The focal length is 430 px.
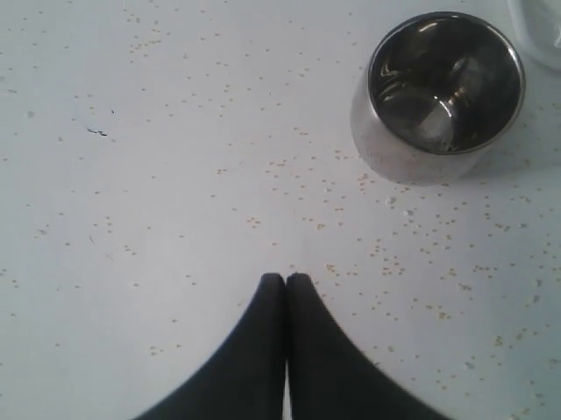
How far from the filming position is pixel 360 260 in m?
0.258

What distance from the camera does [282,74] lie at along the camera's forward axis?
0.280 meters

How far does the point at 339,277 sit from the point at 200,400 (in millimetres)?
202

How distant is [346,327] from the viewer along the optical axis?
0.831 ft

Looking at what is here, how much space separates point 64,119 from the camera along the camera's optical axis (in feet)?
0.945

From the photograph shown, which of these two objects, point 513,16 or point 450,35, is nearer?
point 450,35

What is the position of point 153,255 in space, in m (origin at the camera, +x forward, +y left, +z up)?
(0.269, 0.078, -0.040)

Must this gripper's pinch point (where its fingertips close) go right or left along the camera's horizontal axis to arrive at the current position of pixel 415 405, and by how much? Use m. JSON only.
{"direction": "right", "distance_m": 0.018}

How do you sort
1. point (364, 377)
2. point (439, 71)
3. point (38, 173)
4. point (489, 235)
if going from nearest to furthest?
point (364, 377) < point (439, 71) < point (489, 235) < point (38, 173)

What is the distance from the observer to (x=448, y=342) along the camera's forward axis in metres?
0.247

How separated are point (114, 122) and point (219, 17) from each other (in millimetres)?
99

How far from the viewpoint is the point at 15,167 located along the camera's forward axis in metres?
0.285

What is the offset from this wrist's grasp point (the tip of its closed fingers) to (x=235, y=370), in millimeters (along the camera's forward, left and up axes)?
(-48, 9, 2)

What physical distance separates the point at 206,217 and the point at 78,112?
0.369 ft

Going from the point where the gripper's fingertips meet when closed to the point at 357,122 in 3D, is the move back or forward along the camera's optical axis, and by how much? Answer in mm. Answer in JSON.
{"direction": "forward", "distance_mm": 104}

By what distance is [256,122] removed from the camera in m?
0.277

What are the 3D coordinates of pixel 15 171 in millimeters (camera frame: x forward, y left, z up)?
(285, 173, 12)

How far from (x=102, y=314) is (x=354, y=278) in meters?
0.155

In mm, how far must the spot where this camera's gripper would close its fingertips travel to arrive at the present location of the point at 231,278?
148

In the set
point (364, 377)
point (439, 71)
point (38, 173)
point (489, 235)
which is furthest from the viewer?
point (38, 173)

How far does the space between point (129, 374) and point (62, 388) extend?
42 millimetres

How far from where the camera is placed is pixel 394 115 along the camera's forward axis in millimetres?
263

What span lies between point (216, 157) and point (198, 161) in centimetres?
1.2

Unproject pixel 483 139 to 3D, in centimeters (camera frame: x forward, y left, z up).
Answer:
(20.3, -9.5, 2.4)

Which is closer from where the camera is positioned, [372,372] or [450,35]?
[372,372]

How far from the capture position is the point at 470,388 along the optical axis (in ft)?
0.796
